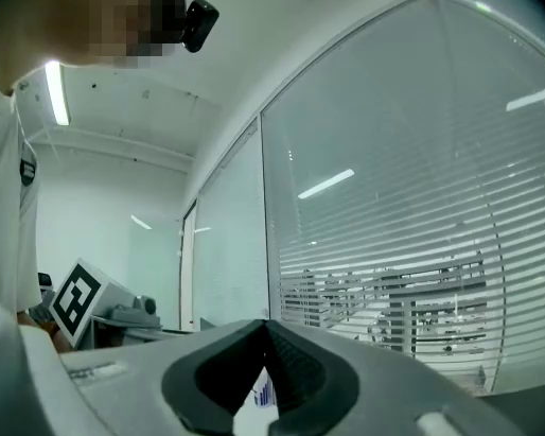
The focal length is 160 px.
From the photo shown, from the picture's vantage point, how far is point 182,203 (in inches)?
99.48

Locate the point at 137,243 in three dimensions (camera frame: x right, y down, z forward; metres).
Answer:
(-2.004, 0.328, 1.913)

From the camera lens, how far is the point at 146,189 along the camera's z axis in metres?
2.27

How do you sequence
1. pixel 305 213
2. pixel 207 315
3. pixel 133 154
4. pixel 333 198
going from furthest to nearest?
pixel 133 154 > pixel 207 315 > pixel 305 213 > pixel 333 198

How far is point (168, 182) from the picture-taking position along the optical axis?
252.1 cm

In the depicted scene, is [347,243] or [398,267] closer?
[398,267]

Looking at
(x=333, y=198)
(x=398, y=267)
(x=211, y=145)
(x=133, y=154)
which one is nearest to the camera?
(x=398, y=267)

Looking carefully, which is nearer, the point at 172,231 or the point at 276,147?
the point at 276,147

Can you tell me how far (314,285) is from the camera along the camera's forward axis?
473 mm

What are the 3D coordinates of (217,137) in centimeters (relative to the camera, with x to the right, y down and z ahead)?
(-58.3, -89.0, 162.5)

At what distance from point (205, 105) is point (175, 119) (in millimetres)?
532

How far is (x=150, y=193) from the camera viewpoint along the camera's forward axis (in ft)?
7.46

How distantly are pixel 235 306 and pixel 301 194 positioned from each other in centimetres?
64.8

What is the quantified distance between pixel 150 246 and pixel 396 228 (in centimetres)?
273.3

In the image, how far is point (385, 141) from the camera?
394mm

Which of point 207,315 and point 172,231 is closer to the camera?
point 207,315

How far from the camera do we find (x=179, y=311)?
1878 millimetres

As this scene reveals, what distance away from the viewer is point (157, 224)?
217.9 cm

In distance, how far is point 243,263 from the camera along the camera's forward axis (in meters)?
0.78

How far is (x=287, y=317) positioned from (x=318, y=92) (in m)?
0.95

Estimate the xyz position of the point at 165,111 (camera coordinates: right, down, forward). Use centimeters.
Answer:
(-154.5, -162.5, 191.9)

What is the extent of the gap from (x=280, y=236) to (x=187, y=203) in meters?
2.07

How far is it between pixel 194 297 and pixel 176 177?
225.3cm
